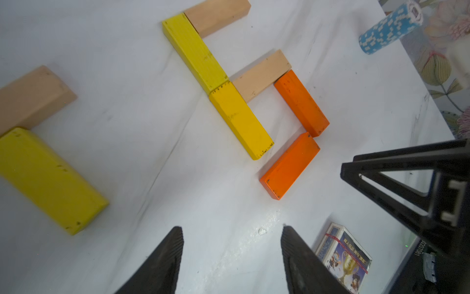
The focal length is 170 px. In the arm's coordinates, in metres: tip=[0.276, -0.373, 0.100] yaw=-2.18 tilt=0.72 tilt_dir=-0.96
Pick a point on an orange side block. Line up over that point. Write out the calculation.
Orange side block: pixel (284, 172)
Spot straight below the gripper: (209, 209)
Gap right in the picture ≈ 0.088 m
Gap up in the picture ≈ 0.038 m
Picture right, in the arm's axes = (cos(yaw), sin(yaw)) = (cos(-2.18), sin(-2.18)) = (-0.572, -0.820)
Picture up, in the arm's axes = (-sin(yaw), cos(yaw)) = (0.820, -0.572)
Move = gap right · picture right + gap up · picture up = 0.088 · (-0.572, -0.820) + 0.038 · (0.820, -0.572) = (-0.019, -0.094) m
Goal = tip + move = (0.276, -0.373) + (-0.019, -0.094) = (0.257, -0.467) m
Distance to move = √((-0.019)² + (-0.094)²) = 0.096 m
Lined up already (within 0.02 m)? 0.096 ≥ 0.02, so no
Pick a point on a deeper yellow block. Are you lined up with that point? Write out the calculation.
Deeper yellow block: pixel (40, 174)
Spot straight below the gripper: (209, 209)
Gap right in the picture ≈ -0.139 m
Gap up in the picture ≈ 0.035 m
Picture right, in the arm's axes = (cos(yaw), sin(yaw)) = (cos(-2.18), sin(-2.18)) = (-0.572, -0.820)
Picture up, in the arm's axes = (-sin(yaw), cos(yaw)) = (0.820, -0.572)
Move = gap right · picture right + gap up · picture up = -0.139 · (-0.572, -0.820) + 0.035 · (0.820, -0.572) = (0.108, 0.094) m
Goal = tip + move = (0.276, -0.373) + (0.108, 0.094) = (0.384, -0.279) m
Distance to move = √(0.108² + 0.094²) = 0.143 m
Lined up (within 0.02 m)? 0.143 ≥ 0.02, so no
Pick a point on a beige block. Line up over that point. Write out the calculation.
Beige block: pixel (270, 69)
Spot straight below the gripper: (209, 209)
Gap right in the picture ≈ 0.072 m
Gap up in the picture ≈ 0.160 m
Picture right, in the arm's axes = (cos(yaw), sin(yaw)) = (cos(-2.18), sin(-2.18)) = (-0.572, -0.820)
Picture up, in the arm's axes = (-sin(yaw), cos(yaw)) = (0.820, -0.572)
Move = gap right · picture right + gap up · picture up = 0.072 · (-0.572, -0.820) + 0.160 · (0.820, -0.572) = (0.090, -0.151) m
Goal = tip + move = (0.276, -0.373) + (0.090, -0.151) = (0.366, -0.524) m
Distance to move = √(0.090² + (-0.151)²) = 0.176 m
Lined up already (within 0.02 m)? 0.176 ≥ 0.02, so no
